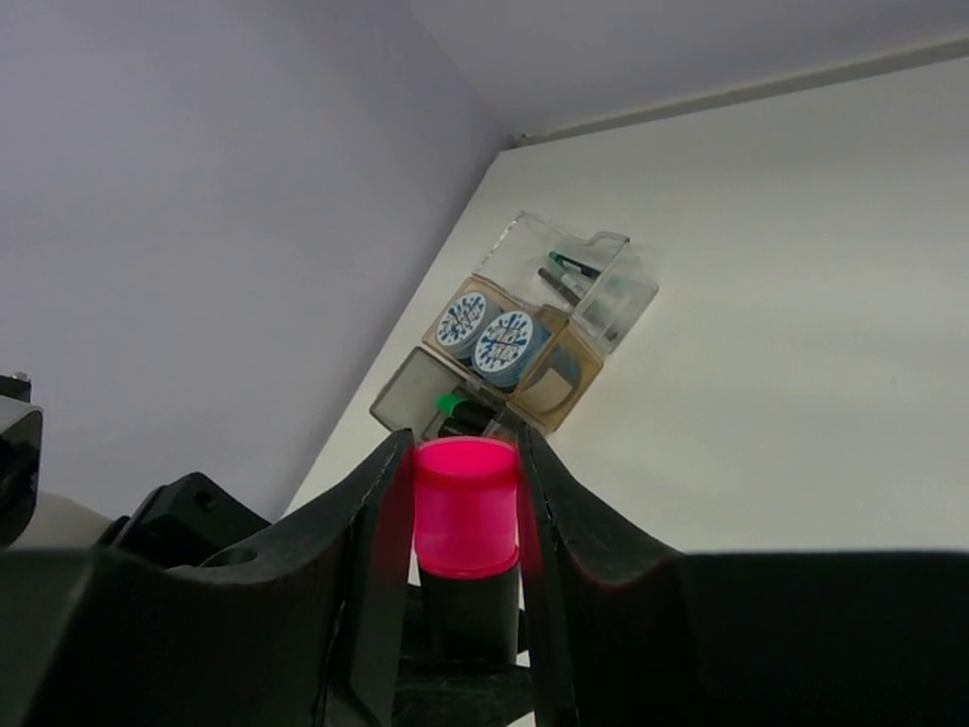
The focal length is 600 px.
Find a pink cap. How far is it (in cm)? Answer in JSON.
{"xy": [465, 476], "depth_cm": 14.0}
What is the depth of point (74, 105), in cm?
54.3
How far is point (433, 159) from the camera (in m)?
0.79
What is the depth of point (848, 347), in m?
0.38
